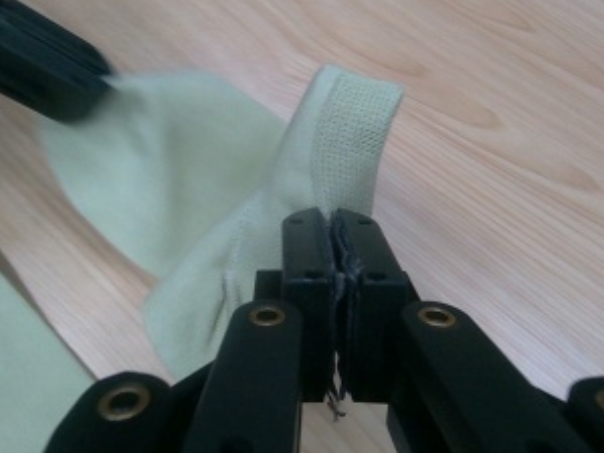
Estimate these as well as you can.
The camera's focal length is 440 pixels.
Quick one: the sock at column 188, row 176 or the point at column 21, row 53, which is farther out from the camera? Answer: the sock at column 188, row 176
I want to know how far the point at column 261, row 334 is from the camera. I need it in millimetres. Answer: 66 millimetres
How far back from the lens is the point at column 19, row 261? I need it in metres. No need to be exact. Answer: 0.17 metres
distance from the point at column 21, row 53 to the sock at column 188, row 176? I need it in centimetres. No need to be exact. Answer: 7 centimetres
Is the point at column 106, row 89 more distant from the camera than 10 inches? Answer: no
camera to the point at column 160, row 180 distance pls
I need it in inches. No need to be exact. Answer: 6 inches
